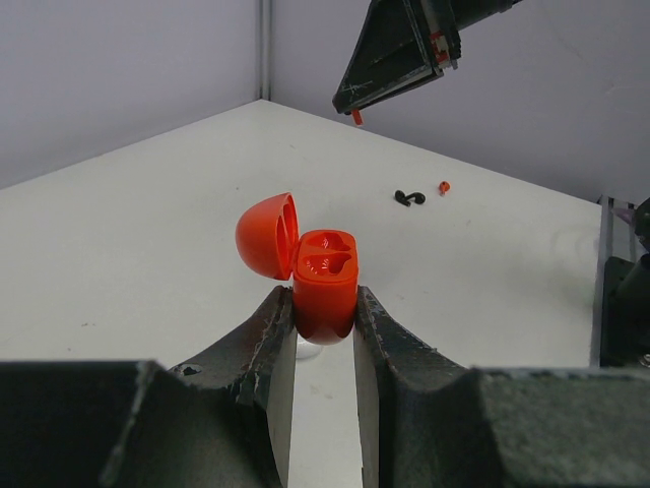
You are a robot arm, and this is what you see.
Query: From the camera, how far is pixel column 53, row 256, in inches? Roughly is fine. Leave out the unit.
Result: 17
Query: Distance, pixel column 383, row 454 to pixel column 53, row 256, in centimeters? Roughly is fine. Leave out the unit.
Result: 47
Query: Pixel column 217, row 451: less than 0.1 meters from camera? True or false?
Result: true
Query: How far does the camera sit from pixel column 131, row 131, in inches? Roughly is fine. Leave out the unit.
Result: 27
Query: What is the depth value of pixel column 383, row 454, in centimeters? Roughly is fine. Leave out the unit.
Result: 7
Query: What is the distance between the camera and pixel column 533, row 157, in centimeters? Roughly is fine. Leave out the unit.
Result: 70
